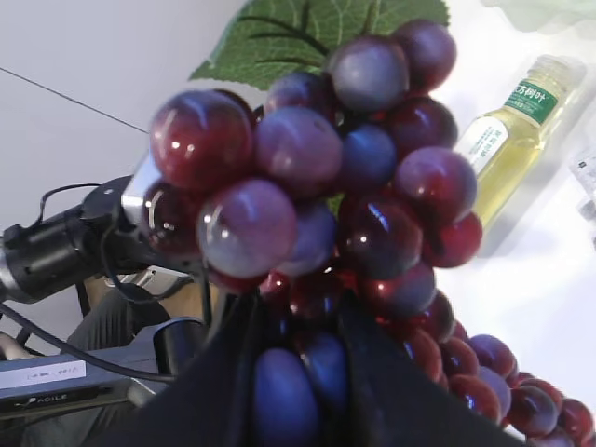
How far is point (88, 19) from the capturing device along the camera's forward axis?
0.899m

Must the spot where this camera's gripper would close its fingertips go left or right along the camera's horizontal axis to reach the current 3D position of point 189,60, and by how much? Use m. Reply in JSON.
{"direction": "left", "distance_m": 0.243}

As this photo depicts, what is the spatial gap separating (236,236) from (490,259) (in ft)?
1.465

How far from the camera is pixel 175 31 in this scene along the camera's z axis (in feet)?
3.168

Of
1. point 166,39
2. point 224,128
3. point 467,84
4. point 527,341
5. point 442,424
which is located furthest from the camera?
point 166,39

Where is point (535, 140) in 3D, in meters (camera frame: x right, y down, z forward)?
(0.232, -0.065, 0.455)

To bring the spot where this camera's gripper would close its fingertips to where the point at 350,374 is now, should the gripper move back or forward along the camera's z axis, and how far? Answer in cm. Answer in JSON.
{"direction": "back", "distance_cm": 3.5}

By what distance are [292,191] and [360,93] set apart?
0.091 feet

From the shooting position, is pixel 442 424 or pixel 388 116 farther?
pixel 388 116

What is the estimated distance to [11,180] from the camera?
3.429 ft

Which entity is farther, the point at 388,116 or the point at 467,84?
the point at 467,84

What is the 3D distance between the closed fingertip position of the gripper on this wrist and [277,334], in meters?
0.021

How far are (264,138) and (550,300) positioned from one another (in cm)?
41.7

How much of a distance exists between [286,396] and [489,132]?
423 millimetres

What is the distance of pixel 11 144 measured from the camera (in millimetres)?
998

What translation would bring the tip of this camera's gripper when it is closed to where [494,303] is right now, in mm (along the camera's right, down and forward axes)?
(195, 71, 335)

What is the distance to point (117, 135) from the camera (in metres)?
1.066

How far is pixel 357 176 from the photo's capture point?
0.099 metres

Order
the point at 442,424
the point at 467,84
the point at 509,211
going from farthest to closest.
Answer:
the point at 467,84, the point at 509,211, the point at 442,424

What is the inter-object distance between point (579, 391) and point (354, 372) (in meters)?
0.393

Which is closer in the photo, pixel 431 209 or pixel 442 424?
pixel 442 424

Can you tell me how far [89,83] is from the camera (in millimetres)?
976

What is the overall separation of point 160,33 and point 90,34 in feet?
0.440

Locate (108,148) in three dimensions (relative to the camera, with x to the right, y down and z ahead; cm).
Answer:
(-45.0, -13.5, 107.9)

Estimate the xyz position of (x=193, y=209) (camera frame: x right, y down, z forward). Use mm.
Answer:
(-21, 1, 91)

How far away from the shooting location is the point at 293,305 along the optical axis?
10.1 centimetres

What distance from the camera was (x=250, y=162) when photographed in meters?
0.089
